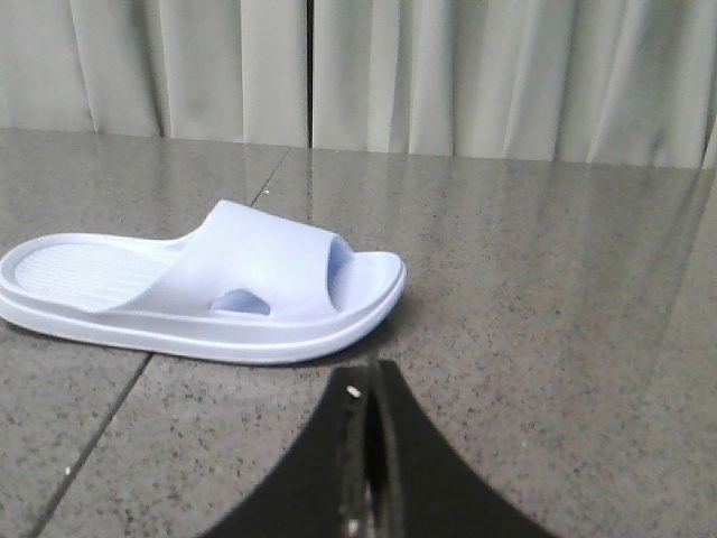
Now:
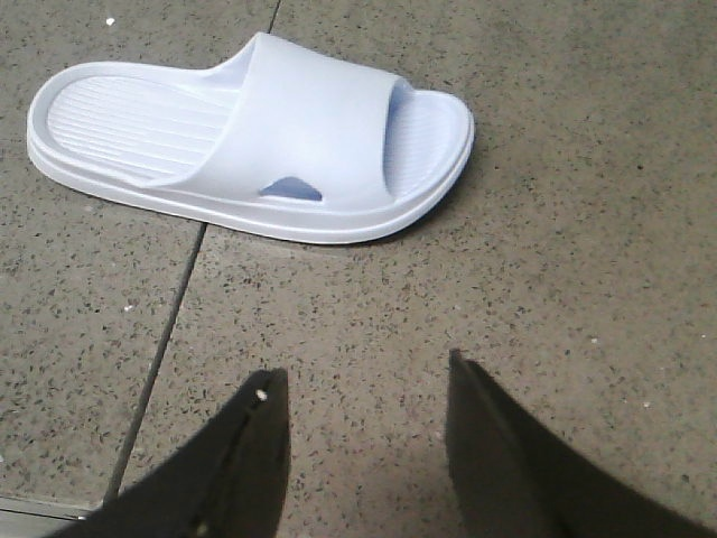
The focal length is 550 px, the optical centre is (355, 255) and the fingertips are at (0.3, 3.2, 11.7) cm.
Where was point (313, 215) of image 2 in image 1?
[260, 329]
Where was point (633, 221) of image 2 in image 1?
[562, 345]
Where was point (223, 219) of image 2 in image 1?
[169, 342]
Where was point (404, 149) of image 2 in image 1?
[346, 289]
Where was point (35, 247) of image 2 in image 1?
out of view
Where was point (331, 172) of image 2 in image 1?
[278, 285]
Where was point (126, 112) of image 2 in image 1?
[90, 267]
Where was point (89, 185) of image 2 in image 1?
[40, 320]
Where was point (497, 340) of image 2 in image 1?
[451, 435]
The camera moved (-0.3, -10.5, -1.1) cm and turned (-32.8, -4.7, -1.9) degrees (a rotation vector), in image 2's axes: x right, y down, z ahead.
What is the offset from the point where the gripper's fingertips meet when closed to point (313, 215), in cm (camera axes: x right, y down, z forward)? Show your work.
In image 1: (260, 329)
Lens distortion: small
With the camera's turn undone = (260, 329) rotated by (32.8, 4.7, 1.9) degrees = (303, -5)
Parallax in y = -5 - 215 = -220 px
Pixels from centre = -5 - 255 = -260 px
Depth = (focal length × move down - pixels from centre × move ahead) / parallax = (550 × (-10.5) - (-260) × (-1.1)) / (-220) = (-5775 - 286) / (-220) = -6061 / (-220) = 27.6 cm
Right of the camera = (x - centre x) × depth / focal length = (313 - 355) × 27.6 / 550 = -2.1 cm
Down from the camera = (y - centre y) × depth / focal length = (215 - 255) × 27.6 / 550 = -2.0 cm
From the fingertips = (right, down, depth) - fingertips = (-2.1, -2.0, 27.6) - (0.3, 3.2, 11.7) = (-2.4, -5.2, 15.9) cm
Between the fingers? no
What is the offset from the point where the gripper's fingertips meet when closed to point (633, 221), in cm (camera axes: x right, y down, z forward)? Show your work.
In image 1: (562, 345)
Lens distortion: small
With the camera's turn undone = (562, 345) rotated by (32.8, 4.7, 1.9) degrees = (636, 22)
Parallax in y = 22 - 221 = -199 px
Pixels from centre = 22 - 255 = -233 px
Depth = (focal length × move down - pixels from centre × move ahead) / parallax = (550 × (-10.5) - (-233) × (-1.1)) / (-199) = (-5775 - 256.3) / (-199) = -6031.3 / (-199) = 30.3 cm
Right of the camera ≈ 15.2 cm
Down from the camera ≈ -1.9 cm
From the fingertips = (right, down, depth) - fingertips = (15.2, -1.9, 30.3) - (0.3, 3.2, 11.7) = (14.9, -5.1, 18.6) cm
Between the fingers? no
